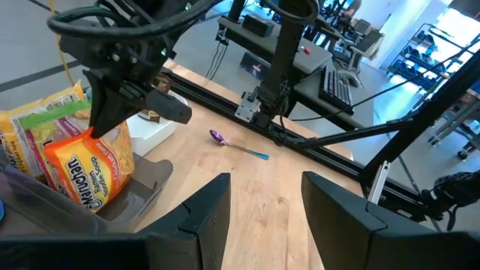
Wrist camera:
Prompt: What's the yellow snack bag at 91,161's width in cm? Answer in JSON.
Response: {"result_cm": 10.6}

